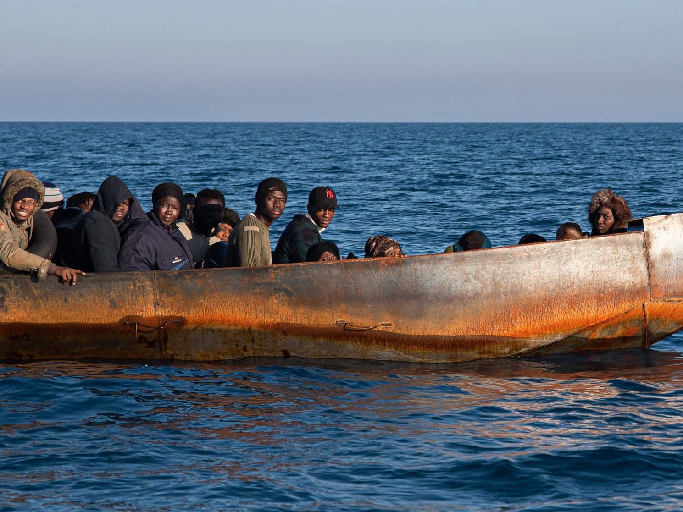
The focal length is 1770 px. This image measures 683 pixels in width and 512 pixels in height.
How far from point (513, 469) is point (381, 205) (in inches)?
1428

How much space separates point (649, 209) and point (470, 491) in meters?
34.4

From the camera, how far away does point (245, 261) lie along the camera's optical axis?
15.8 m

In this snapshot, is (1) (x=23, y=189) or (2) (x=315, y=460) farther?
(1) (x=23, y=189)

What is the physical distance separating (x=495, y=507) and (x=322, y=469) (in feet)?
4.51

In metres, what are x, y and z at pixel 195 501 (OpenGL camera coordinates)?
(-0.84, -1.41, -10.18)

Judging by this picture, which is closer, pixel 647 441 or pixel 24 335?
pixel 647 441

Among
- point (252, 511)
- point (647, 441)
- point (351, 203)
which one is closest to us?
point (252, 511)

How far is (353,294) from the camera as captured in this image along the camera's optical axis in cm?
1541

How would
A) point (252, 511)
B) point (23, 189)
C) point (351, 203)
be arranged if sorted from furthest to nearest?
point (351, 203) > point (23, 189) > point (252, 511)

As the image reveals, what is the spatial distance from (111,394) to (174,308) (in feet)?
5.39

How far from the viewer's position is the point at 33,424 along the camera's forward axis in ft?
41.8

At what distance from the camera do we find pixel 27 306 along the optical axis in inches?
611

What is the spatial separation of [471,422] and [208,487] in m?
2.98

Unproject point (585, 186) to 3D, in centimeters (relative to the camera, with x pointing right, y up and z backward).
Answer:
(815, 233, -5945)

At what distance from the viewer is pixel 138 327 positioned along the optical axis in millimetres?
15642

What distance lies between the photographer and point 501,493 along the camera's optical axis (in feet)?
34.6

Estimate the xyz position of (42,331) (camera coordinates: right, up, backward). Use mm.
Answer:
(-2662, -674, -15749)

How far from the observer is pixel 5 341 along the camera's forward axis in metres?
15.8

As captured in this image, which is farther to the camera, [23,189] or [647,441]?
[23,189]

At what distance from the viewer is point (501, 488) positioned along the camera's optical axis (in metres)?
10.7

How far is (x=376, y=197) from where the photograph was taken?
51.4 m

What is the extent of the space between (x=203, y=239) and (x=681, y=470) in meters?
7.65
